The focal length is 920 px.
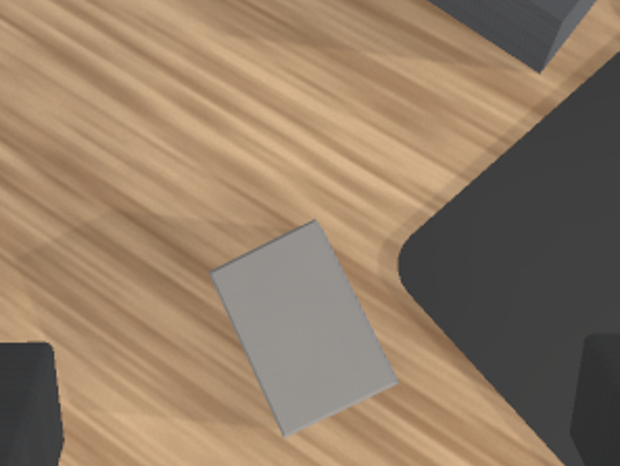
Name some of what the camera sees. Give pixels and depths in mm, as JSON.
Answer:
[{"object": "block", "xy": [303, 329], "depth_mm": 240}]

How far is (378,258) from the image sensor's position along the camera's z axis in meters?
0.269

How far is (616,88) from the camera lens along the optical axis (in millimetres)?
266

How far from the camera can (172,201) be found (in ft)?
0.912

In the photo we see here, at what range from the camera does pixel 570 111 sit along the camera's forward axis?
267mm
